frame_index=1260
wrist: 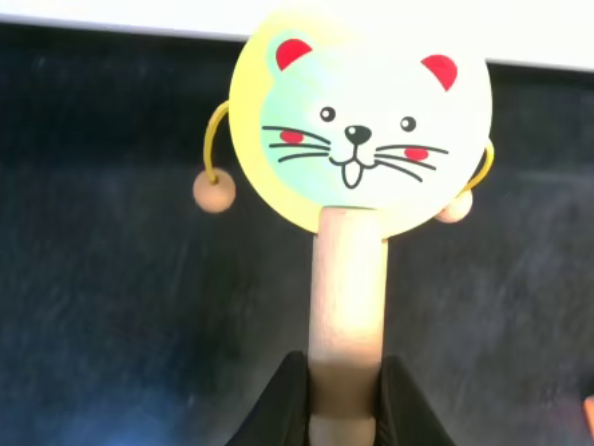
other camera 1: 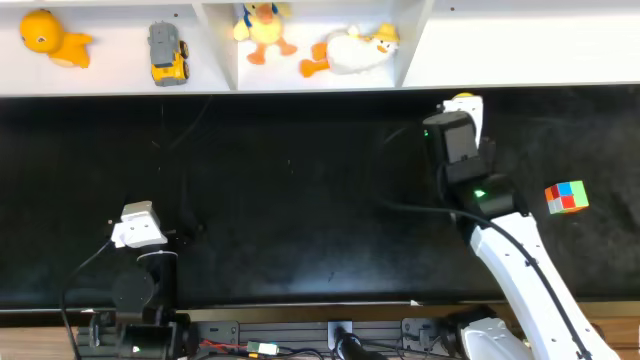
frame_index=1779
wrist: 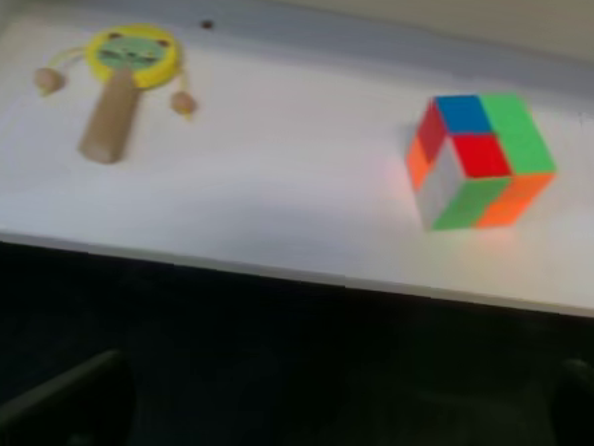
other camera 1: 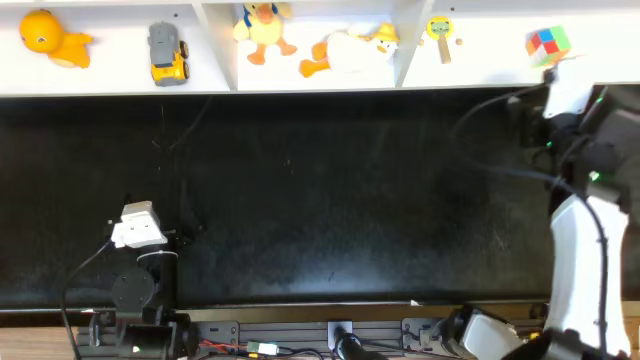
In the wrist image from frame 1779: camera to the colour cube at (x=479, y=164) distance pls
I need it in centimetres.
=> 19.1 centimeters
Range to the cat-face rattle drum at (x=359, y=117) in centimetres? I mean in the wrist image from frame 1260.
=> 7.3 centimeters
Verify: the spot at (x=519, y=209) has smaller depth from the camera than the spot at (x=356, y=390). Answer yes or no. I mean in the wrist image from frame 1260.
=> No
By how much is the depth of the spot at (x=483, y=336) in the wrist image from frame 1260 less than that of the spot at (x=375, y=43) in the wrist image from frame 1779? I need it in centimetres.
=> 4.4 centimeters
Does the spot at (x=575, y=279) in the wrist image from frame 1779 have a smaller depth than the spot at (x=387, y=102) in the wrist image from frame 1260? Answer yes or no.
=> No
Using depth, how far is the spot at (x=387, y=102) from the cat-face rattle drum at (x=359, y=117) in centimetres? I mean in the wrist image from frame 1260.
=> 0.5 centimeters
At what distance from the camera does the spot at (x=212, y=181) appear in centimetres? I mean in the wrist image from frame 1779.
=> 23.8 centimeters
